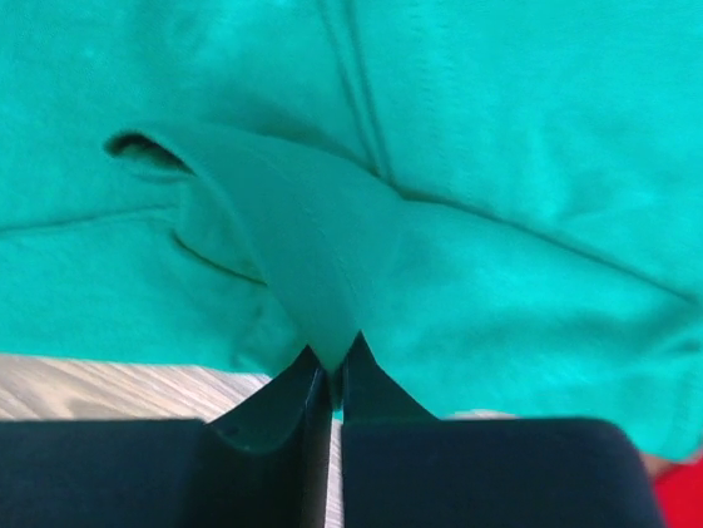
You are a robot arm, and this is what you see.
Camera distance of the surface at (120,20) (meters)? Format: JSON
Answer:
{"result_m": 0.116}
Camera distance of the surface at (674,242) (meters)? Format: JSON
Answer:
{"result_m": 0.173}
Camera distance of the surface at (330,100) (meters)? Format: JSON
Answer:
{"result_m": 0.132}
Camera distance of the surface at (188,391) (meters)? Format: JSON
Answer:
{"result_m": 0.173}
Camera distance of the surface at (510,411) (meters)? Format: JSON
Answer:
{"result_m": 0.189}
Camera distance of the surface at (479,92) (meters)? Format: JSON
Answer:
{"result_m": 0.134}
